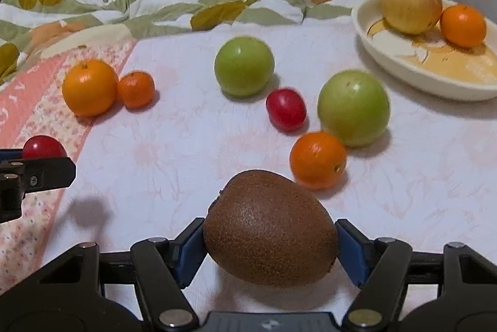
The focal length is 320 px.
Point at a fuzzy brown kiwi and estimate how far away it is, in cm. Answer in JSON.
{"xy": [271, 228], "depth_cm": 11.5}
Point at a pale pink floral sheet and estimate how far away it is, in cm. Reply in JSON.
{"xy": [437, 184], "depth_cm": 20.9}
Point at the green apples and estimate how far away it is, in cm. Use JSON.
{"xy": [353, 107], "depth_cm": 20.8}
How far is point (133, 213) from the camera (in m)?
0.210
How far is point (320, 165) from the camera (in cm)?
19.7
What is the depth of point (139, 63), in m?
0.336
